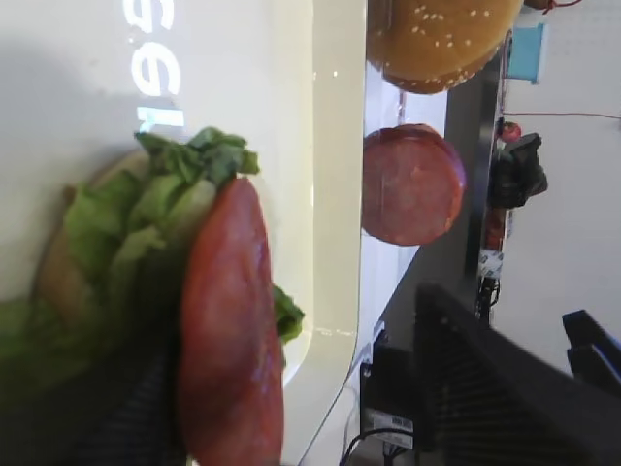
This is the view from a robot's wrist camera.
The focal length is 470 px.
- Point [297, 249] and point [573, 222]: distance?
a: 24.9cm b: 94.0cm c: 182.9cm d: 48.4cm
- c: 182.9cm
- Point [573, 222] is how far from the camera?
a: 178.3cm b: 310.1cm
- a: 178.3cm
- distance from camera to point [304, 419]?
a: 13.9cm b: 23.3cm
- b: 23.3cm
